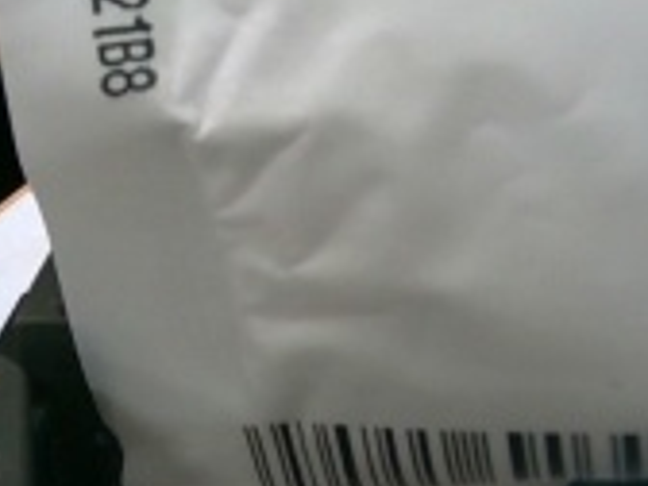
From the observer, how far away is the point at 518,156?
2.41 inches

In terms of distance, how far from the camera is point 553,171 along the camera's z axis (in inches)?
2.40

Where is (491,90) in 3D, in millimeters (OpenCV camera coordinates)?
(12, -11, 60)

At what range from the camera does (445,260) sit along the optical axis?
0.205 feet

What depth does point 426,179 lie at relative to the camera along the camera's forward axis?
0.201 feet

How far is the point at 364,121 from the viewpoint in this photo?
0.198 ft

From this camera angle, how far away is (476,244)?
62mm

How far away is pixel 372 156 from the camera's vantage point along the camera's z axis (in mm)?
61

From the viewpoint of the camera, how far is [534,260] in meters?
0.062

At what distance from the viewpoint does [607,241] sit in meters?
0.061

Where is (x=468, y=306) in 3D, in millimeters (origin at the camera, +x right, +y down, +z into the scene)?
(11, 5, 63)
